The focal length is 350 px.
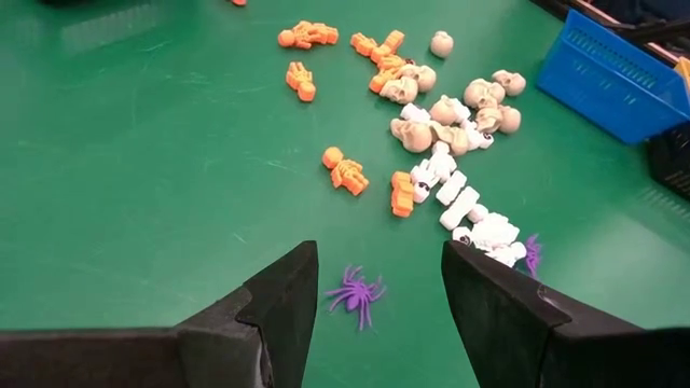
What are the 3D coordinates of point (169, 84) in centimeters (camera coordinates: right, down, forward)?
(-11.3, -7.1, 22.0)

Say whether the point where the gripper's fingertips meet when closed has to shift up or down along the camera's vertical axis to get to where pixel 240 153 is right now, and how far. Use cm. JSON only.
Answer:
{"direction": "up", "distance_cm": 4.4}

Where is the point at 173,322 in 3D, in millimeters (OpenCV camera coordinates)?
(-74, 54, 146)

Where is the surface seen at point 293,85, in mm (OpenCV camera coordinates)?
(-38, -79, 250)

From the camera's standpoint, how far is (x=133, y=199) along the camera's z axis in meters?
0.170

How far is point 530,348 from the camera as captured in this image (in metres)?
0.062

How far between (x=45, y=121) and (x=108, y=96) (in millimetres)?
34

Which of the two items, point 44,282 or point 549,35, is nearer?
point 44,282

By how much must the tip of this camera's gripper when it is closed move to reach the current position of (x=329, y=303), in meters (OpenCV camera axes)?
(-0.019, 0.035, 0.066)

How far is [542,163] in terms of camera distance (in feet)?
1.067

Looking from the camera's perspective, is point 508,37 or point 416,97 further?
point 508,37

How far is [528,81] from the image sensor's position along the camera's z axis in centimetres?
40.6

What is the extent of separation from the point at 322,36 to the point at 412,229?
168mm

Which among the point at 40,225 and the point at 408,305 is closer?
the point at 40,225

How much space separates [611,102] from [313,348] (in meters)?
0.390

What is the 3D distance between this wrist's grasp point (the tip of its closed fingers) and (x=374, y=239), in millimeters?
99

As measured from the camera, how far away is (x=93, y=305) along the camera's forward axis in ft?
0.459

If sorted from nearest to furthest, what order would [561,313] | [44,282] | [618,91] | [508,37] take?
[561,313] < [44,282] < [618,91] < [508,37]

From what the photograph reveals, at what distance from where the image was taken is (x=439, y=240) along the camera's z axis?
8.88 inches

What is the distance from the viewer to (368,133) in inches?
10.24

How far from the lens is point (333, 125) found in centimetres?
25.2

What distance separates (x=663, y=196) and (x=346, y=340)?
404 millimetres

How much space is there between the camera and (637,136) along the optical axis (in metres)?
0.370

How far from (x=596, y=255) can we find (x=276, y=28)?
0.323 m

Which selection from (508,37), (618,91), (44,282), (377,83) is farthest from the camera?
(508,37)

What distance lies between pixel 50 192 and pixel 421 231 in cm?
19.7

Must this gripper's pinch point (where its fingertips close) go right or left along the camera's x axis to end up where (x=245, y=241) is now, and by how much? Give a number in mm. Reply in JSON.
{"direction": "left", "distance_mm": 62}
